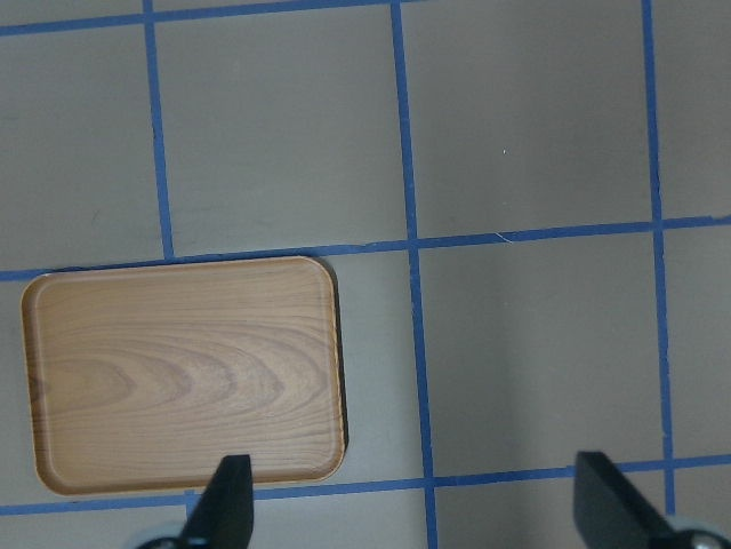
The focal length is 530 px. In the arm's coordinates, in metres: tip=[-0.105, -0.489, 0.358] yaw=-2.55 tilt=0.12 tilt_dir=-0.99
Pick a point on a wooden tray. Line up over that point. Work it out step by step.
Wooden tray: pixel (183, 371)
Where the gripper would land: (384, 337)
Gap right in the image: about -0.203 m
Gap up in the image: about -0.031 m
Image right, in the arm's axes = (cos(yaw), sin(yaw)) = (cos(-2.55), sin(-2.55)) = (-0.830, -0.558)
Image up, in the arm's axes = (-sin(yaw), cos(yaw)) = (0.558, -0.830)
Move = gap right * image right + gap up * image up = -0.203 * (-0.830, -0.558) + (-0.031) * (0.558, -0.830) = (0.151, 0.139) m
Target = tip + move = (-0.105, -0.489) + (0.151, 0.139) = (0.046, -0.350) m
Distance to move = sqrt(0.151^2 + 0.139^2) = 0.205 m
Lined up to begin with (within 0.02 m)? 0.205 >= 0.02, so no
